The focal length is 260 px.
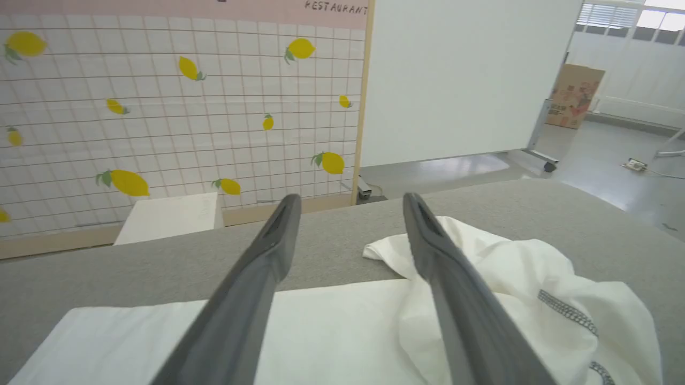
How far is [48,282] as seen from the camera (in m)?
0.27

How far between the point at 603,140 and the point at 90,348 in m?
2.91

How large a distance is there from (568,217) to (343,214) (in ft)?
1.19

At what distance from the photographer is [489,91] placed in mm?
1231

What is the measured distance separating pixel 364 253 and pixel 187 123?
639 millimetres

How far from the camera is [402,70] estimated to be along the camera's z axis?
3.388ft

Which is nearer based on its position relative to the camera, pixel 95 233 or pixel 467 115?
pixel 95 233

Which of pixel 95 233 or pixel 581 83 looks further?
pixel 581 83

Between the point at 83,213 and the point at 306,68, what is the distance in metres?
0.76

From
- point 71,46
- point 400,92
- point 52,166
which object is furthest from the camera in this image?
point 400,92

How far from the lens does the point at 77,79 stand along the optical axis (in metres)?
0.58

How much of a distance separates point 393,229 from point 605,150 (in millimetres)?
2301

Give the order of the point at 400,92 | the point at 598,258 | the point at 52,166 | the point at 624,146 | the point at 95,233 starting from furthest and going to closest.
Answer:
the point at 624,146 → the point at 400,92 → the point at 95,233 → the point at 52,166 → the point at 598,258

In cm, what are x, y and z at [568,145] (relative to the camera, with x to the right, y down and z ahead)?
(163.6, -26.2, 182.9)

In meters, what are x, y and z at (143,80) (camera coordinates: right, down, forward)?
(-0.476, -0.248, 0.630)

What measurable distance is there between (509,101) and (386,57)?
747mm

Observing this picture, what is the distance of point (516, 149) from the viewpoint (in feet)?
4.95

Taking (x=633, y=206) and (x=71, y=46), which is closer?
(x=71, y=46)

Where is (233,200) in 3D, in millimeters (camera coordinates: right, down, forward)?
(-348, 60, 867)

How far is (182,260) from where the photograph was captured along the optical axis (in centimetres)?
30.3

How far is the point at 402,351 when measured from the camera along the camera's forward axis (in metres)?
0.21

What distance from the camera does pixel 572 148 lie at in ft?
5.88

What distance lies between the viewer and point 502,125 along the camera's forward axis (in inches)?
53.77
